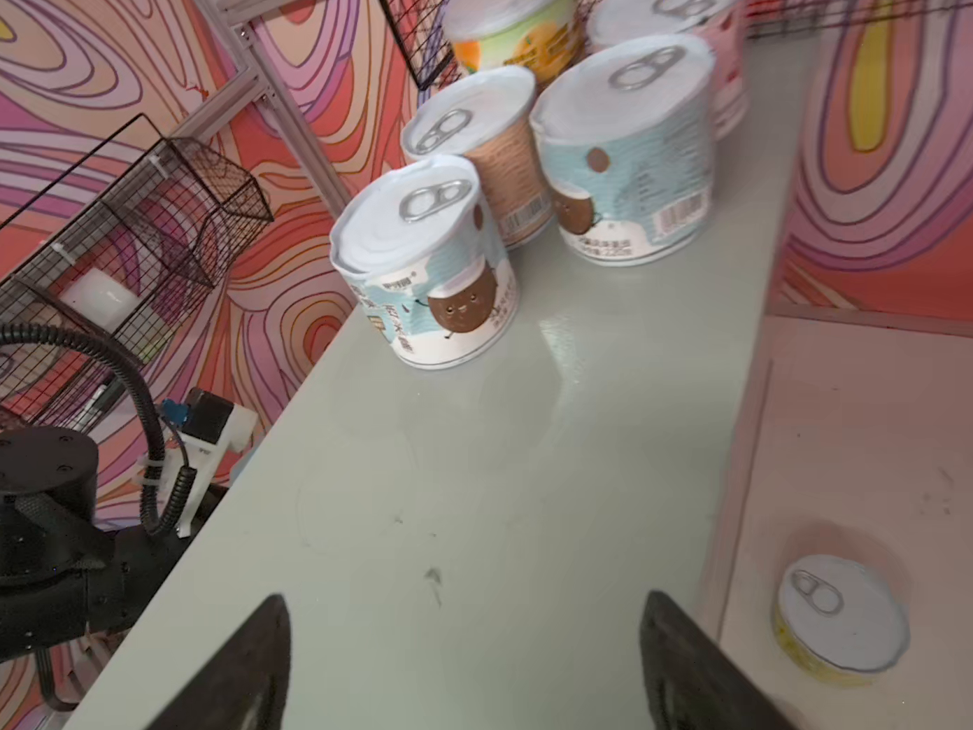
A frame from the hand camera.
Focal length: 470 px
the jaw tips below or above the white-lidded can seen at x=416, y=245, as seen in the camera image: Below.
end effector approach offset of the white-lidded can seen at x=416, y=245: 13 centimeters.
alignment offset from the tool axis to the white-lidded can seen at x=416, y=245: Left: 1 centimeter, up: 4 centimeters.
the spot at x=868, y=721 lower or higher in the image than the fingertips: Lower.
